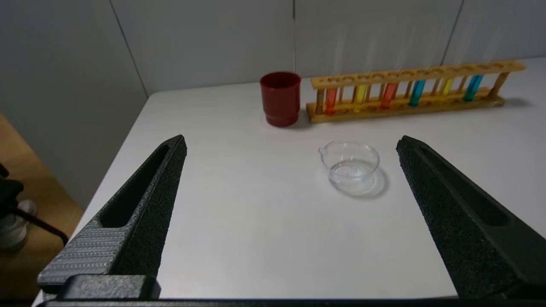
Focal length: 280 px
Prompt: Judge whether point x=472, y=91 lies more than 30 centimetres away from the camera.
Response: Yes.

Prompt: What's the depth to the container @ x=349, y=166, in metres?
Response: Its depth is about 0.463 metres.

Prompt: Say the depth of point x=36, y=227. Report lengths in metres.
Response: It's about 1.428 metres away.

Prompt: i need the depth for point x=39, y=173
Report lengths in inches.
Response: Maybe 68.5 inches.

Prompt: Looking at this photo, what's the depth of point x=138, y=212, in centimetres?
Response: Roughly 8.0 centimetres from the viewpoint.

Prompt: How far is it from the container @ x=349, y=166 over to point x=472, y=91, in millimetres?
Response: Close to 337 millimetres.

